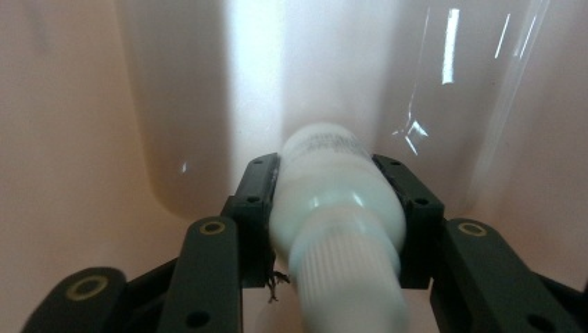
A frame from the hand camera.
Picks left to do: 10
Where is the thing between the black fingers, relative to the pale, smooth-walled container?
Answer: inside the container
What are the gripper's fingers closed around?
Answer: a white bottle
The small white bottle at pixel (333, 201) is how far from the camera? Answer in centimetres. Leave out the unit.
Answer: 7
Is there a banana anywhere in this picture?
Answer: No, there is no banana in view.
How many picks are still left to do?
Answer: 10 picks
